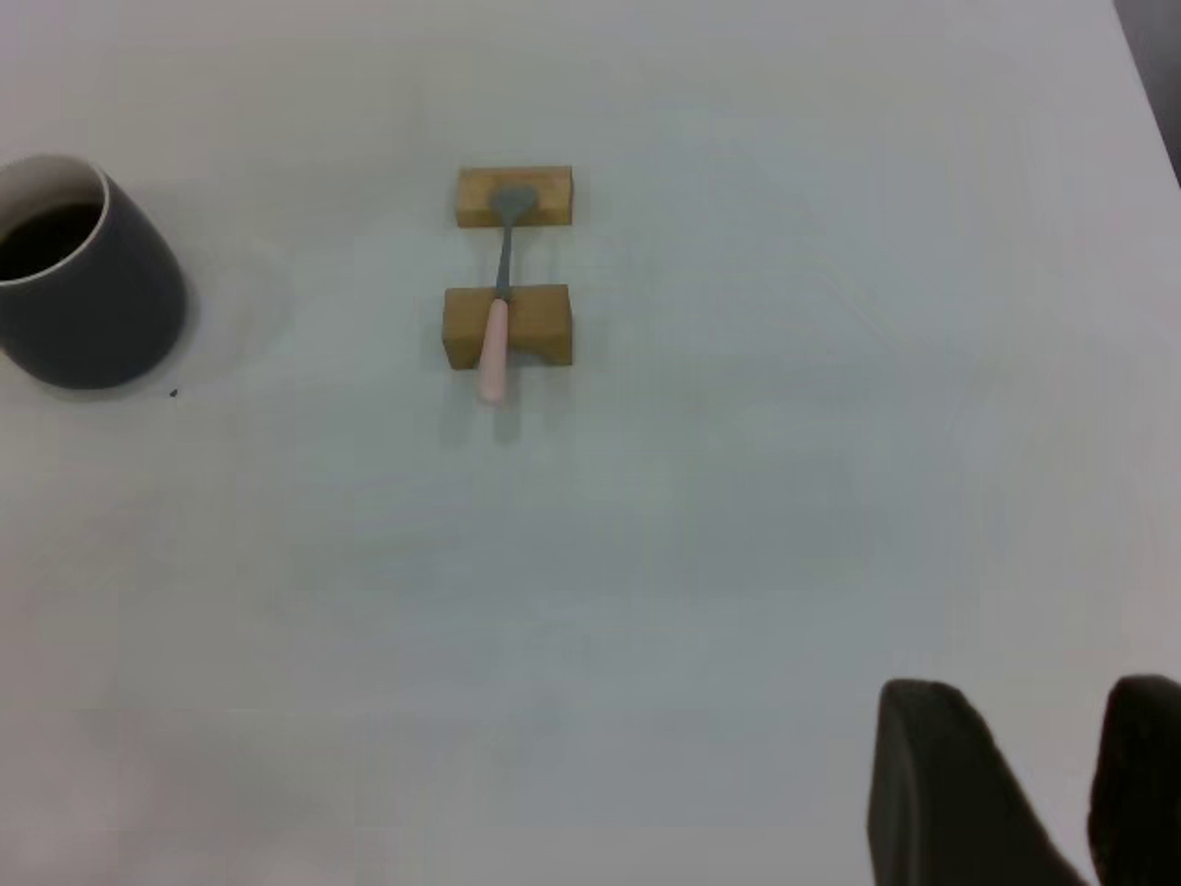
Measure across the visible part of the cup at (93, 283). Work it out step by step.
Physical size ≈ 10.7 cm
Edge pixels: (93, 165), (93, 388)
Apparent size = 388 - 165 = 223 px
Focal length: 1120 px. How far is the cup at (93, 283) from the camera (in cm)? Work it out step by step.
Distance from the camera = focal length · physical size / apparent size = 1120 · 10.7 / 223 = 53.7 cm
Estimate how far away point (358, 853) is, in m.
0.446
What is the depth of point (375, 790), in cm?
45.7
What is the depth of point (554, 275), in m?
0.566
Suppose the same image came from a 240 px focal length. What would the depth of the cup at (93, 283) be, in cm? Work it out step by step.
Distance from the camera = focal length · physical size / apparent size = 240 · 10.7 / 223 = 11.5 cm
